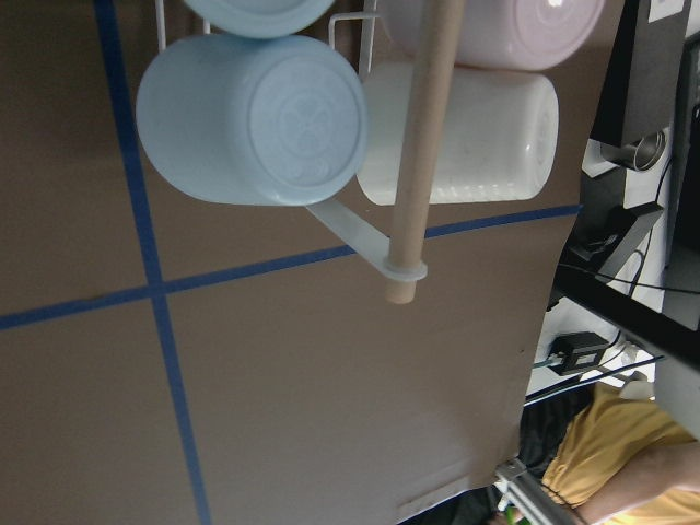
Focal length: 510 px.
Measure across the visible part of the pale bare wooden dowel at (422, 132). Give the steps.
Real span ≈ 1.3 cm
Edges: (405, 130), (441, 136)
Span in the image = √((441 − 405)² + (136 − 130)²) = 36 px
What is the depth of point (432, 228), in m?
0.43
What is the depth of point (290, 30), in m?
0.15
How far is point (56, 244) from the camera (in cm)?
30.3
